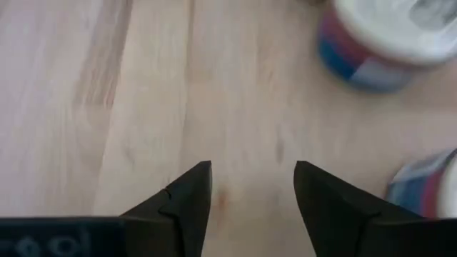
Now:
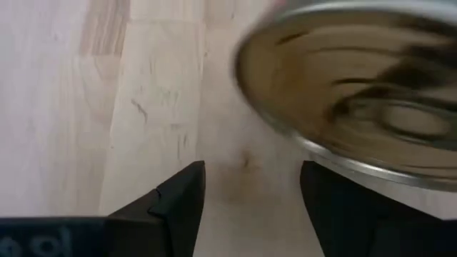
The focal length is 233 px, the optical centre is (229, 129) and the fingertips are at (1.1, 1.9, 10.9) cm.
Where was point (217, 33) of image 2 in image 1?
[196, 87]
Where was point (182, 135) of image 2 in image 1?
[166, 177]
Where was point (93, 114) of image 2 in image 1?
[83, 159]
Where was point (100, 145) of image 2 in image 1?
[89, 186]
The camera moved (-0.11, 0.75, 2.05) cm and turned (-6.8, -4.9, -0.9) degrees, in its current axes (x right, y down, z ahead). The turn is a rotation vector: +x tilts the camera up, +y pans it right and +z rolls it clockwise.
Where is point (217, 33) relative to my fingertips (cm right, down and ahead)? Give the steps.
Same point in image 1: (196, 87)
Lens distortion: small
Corrected for the turn = (196, 87) rotated by (6.8, 4.9, 0.9) degrees = (216, 58)
Shift in y = 58 - 33 = 25 px
Pixels from centre = 58 - 129 = -71 px
Depth = (focal length * move down - pixels from centre * move ahead) / shift = (233 * 0.75 - (-71) * 2.05) / 25 = (174.75 - (-145.55)) / 25 = 320.3 / 25 = 12.8 cm
Right of the camera = (x - centre x) * depth / focal length = (217 - 229) * 12.8 / 233 = -0.7 cm
Down from the camera = (y - centre y) * depth / focal length = (33 - 129) * 12.8 / 233 = -5.3 cm
From the fingertips = (right, down, depth) - fingertips = (-0.7, -5.3, 12.8) - (1.1, 1.9, 10.9) = (-1.8, -7.2, 1.9) cm
If I closed now, would that point be between the fingertips? no
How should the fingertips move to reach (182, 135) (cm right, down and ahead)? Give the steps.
Same point in image 1: (166, 177)
Lens distortion: small
Corrected for the turn = (166, 177) rotated by (6.8, 4.9, 0.9) degrees = (187, 147)
Shift in y = 147 - 135 = 12 px
Pixels from centre = 147 - 129 = 18 px
Depth = (focal length * move down - pixels from centre * move ahead) / shift = (233 * 0.75 - 18 * 2.05) / 12 = (174.75 - 36.9) / 12 = 137.85 / 12 = 11.5 cm
Right of the camera = (x - centre x) * depth / focal length = (182 - 229) * 11.5 / 233 = -2.3 cm
Down from the camera = (y - centre y) * depth / focal length = (135 - 129) * 11.5 / 233 = 0.3 cm
From the fingertips = (right, down, depth) - fingertips = (-2.3, 0.3, 11.5) - (1.1, 1.9, 10.9) = (-3.4, -1.6, 0.6) cm
If I closed now, would that point be between the fingertips? maybe
